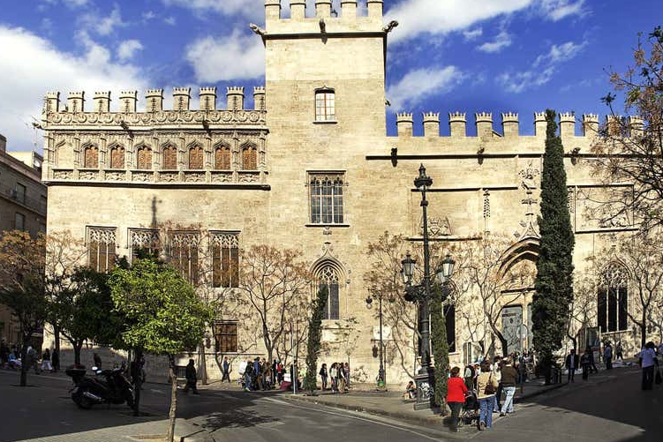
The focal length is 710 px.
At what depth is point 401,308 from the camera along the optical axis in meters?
33.4

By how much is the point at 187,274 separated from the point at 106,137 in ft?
27.0

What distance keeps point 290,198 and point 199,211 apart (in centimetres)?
444

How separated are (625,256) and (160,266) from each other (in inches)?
1021

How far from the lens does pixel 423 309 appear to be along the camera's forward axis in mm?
21180

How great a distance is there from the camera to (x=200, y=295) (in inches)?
1309

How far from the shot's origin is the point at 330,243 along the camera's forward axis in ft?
114

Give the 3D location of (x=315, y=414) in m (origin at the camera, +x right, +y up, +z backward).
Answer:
(-0.46, -5.54, -20.39)

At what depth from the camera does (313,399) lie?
25.5 meters

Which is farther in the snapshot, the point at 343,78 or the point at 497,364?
the point at 343,78

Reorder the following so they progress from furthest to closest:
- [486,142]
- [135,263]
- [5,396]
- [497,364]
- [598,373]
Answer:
[486,142], [598,373], [497,364], [5,396], [135,263]

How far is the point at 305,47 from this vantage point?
3627cm

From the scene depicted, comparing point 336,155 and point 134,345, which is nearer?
point 134,345

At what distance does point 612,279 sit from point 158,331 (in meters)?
26.5

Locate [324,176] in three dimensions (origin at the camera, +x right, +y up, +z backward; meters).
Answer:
(-0.35, 2.24, -35.36)

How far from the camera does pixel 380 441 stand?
49.2 feet

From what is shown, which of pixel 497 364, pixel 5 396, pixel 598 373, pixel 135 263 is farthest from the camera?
pixel 598 373

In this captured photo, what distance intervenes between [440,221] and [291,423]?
18875 millimetres

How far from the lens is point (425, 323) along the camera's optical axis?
20.4 m

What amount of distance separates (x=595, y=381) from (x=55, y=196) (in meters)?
25.7

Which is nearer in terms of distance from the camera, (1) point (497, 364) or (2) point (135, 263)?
(2) point (135, 263)

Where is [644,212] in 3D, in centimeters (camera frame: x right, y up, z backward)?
(675, 19, -1533)

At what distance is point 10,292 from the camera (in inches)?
1019
